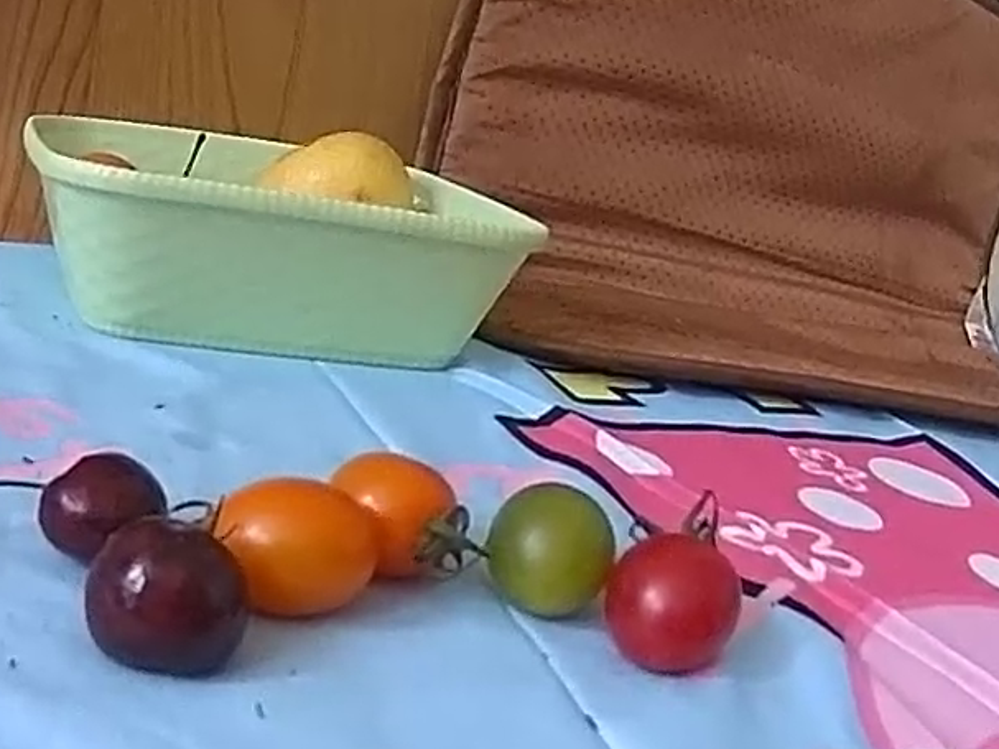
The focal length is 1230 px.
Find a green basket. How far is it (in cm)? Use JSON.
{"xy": [171, 249], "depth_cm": 36.0}
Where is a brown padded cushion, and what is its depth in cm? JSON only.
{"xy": [766, 130], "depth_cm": 58.3}
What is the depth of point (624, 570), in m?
0.260
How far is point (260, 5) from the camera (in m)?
0.503
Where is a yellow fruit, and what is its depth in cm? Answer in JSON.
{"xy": [372, 168], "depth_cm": 46.5}
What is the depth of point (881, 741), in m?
0.252
